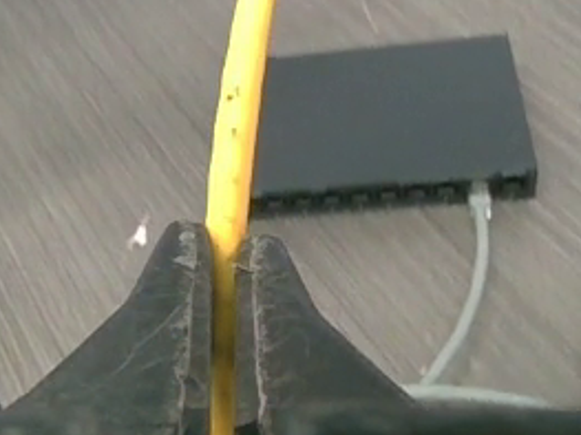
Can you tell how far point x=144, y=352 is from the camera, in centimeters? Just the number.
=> 9.4
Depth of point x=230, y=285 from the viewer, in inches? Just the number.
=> 4.8
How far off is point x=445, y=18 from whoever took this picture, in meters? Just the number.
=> 0.580
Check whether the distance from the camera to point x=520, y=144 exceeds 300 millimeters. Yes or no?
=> Yes
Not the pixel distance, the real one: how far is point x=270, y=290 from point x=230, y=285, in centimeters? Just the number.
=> 1.0
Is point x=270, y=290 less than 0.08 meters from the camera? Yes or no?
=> No
